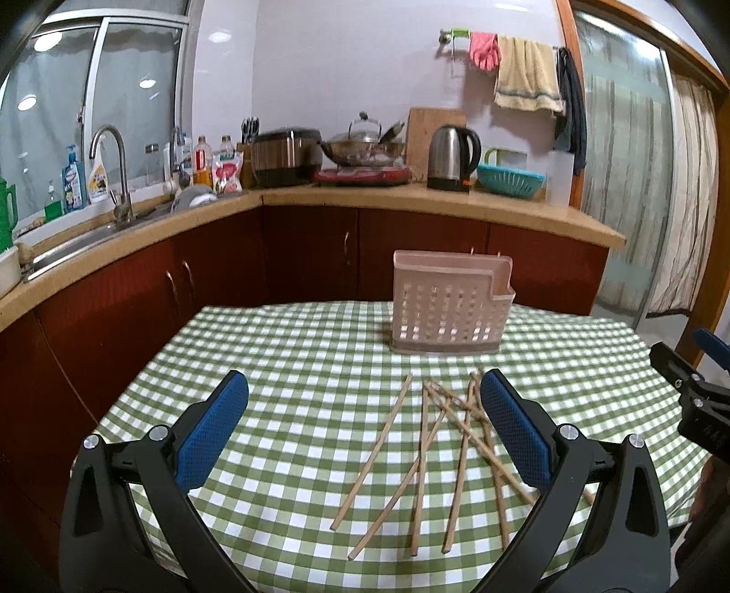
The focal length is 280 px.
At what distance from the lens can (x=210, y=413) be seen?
0.261 ft

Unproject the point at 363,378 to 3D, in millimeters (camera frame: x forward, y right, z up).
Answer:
(383, -2, -118)

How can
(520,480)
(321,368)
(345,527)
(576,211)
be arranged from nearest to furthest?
(345,527) < (520,480) < (321,368) < (576,211)

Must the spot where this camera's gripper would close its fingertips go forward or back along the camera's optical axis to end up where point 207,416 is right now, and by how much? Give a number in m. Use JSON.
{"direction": "back", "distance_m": 0.052}

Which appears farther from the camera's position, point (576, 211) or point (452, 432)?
point (576, 211)

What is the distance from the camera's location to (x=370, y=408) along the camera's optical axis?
334 mm

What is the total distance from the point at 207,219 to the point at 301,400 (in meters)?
0.594

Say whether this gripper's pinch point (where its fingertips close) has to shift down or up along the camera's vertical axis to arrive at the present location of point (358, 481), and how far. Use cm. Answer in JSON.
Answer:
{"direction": "down", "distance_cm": 15.3}

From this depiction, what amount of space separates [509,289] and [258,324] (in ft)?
1.453

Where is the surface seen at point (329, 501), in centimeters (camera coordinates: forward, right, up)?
(21.8, -3.5, -20.1)

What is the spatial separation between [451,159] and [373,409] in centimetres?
79.0

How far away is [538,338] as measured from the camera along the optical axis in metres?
0.451

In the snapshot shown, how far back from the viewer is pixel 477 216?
0.651m

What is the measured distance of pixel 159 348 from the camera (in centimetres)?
57.0

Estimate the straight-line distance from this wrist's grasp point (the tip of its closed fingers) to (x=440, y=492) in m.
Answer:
0.203

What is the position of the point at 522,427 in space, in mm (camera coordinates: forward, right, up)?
(75, 52, -44)

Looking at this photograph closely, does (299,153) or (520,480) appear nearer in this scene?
(520,480)

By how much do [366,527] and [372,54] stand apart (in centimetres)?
158.4

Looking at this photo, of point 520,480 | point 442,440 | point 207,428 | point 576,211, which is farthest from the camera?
point 576,211

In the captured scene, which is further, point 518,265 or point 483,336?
point 518,265

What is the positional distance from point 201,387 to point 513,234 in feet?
2.454

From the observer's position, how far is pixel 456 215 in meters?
0.683

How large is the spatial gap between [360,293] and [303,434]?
630 millimetres

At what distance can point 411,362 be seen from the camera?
41.3cm

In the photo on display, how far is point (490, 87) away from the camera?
88.8 centimetres

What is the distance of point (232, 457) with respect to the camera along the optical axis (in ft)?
0.820

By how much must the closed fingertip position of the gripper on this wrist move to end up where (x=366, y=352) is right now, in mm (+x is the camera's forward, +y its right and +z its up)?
(304, 2, -56)
